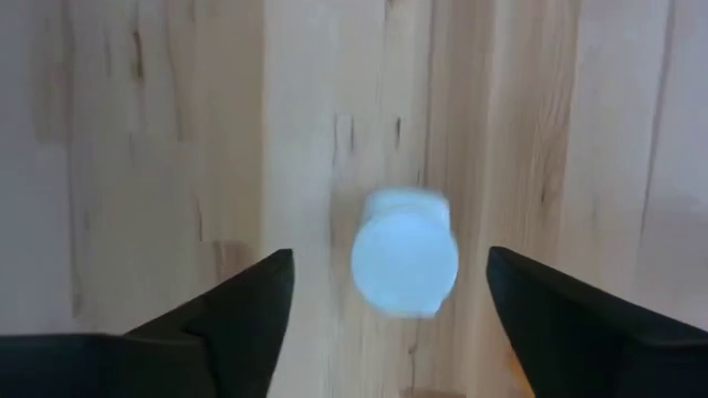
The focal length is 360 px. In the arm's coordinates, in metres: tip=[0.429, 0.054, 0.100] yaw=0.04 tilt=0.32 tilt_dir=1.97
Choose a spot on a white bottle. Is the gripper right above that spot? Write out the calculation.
White bottle: pixel (404, 250)
Going straight down, the gripper lands at: (392, 254)
Error right in the image ≈ 0.004 m
Error up in the image ≈ 0.002 m
Image right, in the arm's axes = (cos(yaw), sin(yaw)) = (cos(0.04), sin(0.04)) = (0.999, 0.040)
Image up, in the arm's axes = (-sin(yaw), cos(yaw)) = (-0.040, 0.999)
Move = error right × image right + error up × image up = 0.004 × (0.999, 0.040) + 0.002 × (-0.040, 0.999) = (0.004, 0.002) m
Target = tip + move = (0.429, 0.054) + (0.004, 0.002) = (0.433, 0.056) m
Length of the move = √(0.004² + 0.002²) = 0.004 m
Lined up (within 0.02 m)? 0.004 < 0.02, so yes
